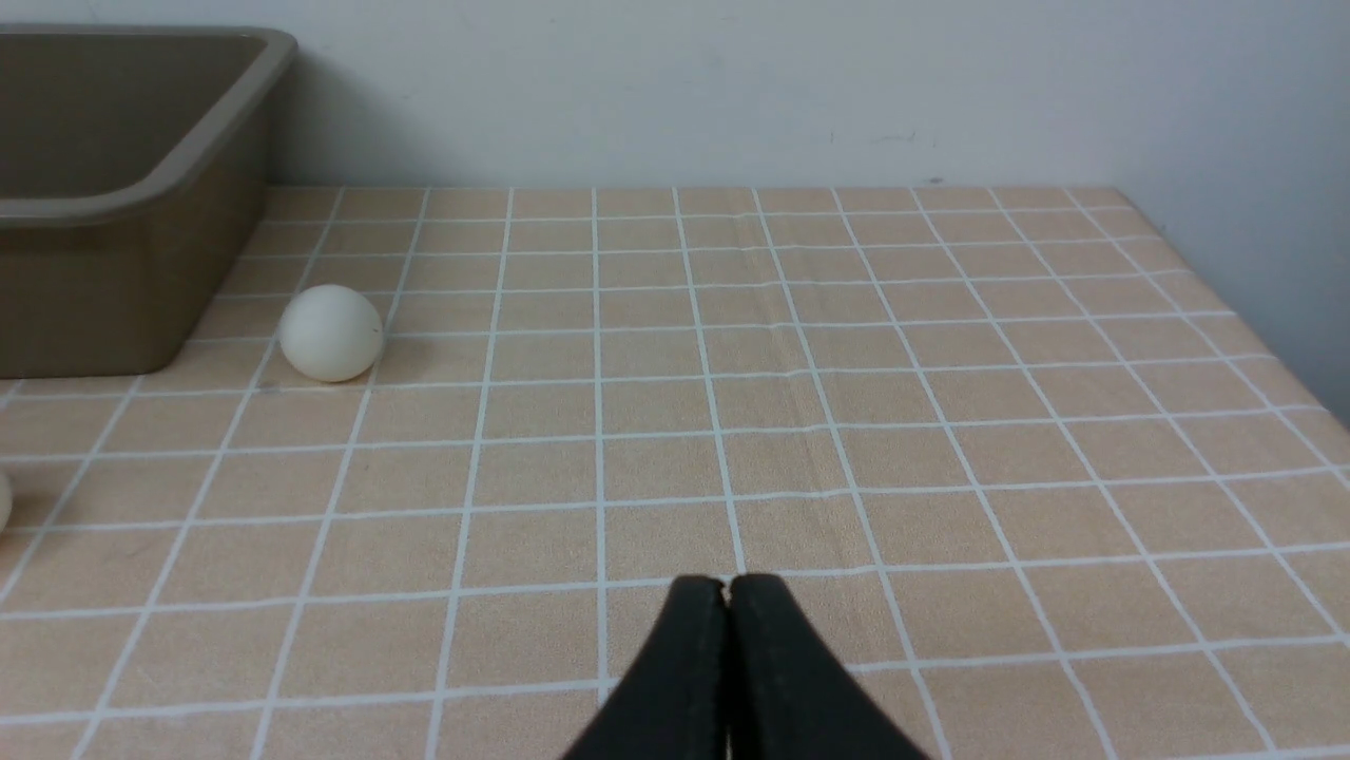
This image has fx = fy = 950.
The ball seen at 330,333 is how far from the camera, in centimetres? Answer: 39.1
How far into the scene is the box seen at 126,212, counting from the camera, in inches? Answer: 13.6
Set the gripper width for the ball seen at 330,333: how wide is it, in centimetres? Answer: 4.1
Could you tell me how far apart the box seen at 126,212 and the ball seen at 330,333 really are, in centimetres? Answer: 8.3
